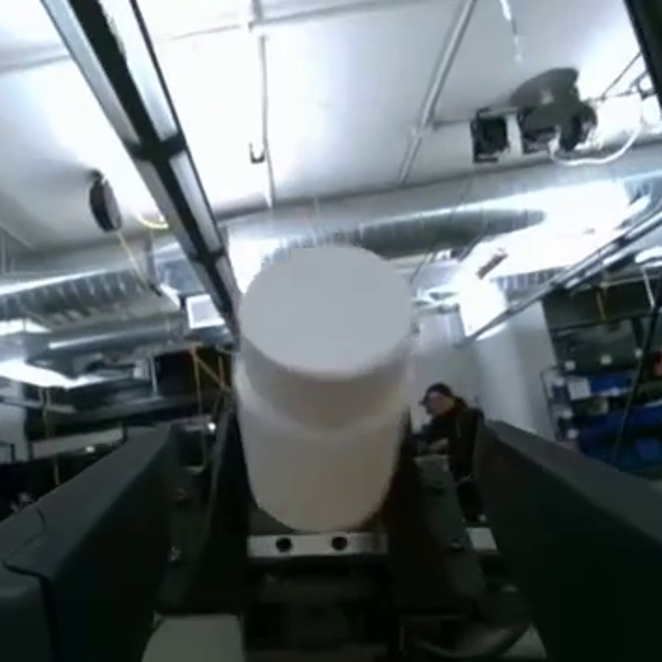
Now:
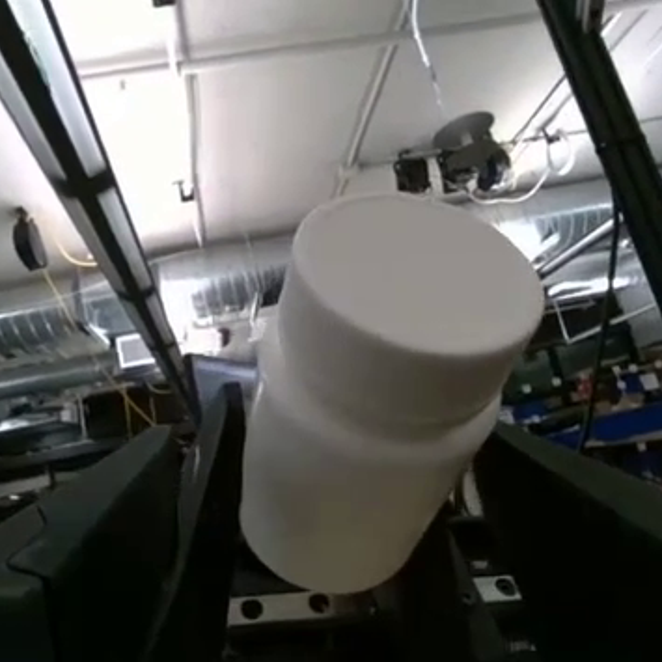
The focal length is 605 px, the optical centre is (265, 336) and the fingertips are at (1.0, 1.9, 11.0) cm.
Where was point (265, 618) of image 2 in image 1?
[295, 552]
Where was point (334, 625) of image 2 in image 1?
[355, 560]
